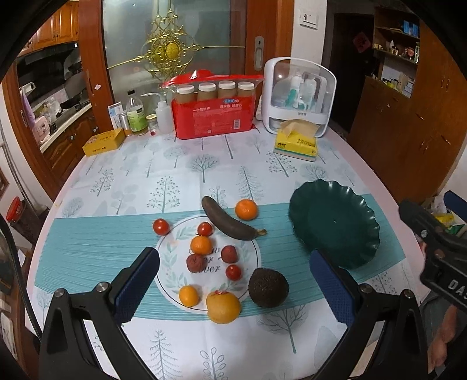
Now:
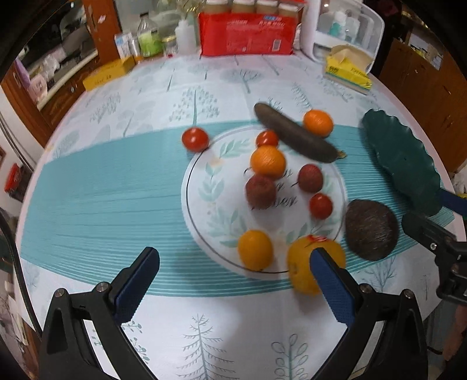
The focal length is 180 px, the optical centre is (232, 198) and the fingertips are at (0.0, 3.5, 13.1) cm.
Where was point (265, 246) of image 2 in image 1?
[191, 294]
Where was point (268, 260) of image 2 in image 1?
[193, 302]
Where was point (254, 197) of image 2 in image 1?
[190, 267]
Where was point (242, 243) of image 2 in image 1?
[180, 291]
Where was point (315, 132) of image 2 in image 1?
[242, 218]
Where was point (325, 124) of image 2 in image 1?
[250, 211]
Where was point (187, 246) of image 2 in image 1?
[153, 291]
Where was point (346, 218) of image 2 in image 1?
[249, 280]
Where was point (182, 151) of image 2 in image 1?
[153, 234]
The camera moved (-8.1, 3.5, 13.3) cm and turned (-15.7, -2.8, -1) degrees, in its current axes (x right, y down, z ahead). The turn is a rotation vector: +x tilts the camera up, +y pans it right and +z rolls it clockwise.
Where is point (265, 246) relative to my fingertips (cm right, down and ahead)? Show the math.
Match in image 1: (191, 294)
Lens distortion: too large to triangulate
Depth ≈ 14.7 cm
Right of the camera ≈ 2.8 cm
Down from the camera ≈ 4.1 cm
Offset = (right, down, depth) - fingertips = (2.8, 4.1, 14.7) - (0.0, 3.5, 13.1) = (2.8, 0.6, 1.6) cm
Is that point where the fingertips would close? maybe
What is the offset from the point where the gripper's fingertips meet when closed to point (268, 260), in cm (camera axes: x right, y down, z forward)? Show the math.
Match in image 1: (193, 302)
Lens distortion: too large to triangulate
Depth ≈ 14.7 cm
Right of the camera ≈ 3.1 cm
Down from the camera ≈ 5.4 cm
Offset = (right, down, depth) - fingertips = (3.1, 5.4, 14.7) - (0.0, 3.5, 13.1) = (3.1, 1.9, 1.6) cm
Is that point where the fingertips would close? no
